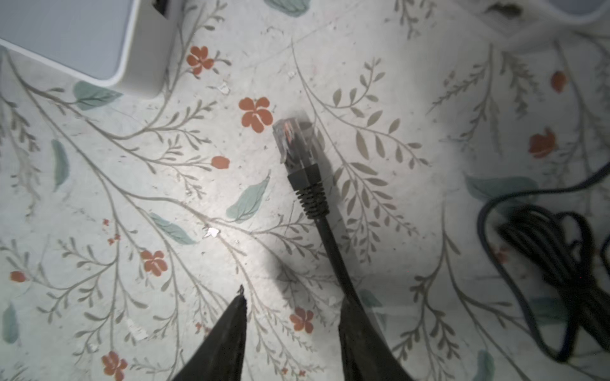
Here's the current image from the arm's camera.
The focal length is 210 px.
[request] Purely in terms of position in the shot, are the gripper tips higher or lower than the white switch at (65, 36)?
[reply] Lower.
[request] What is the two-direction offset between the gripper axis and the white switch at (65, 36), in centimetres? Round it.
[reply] Left 9 cm, then up 10 cm.
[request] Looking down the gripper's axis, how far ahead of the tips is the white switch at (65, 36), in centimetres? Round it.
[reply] 4 cm.
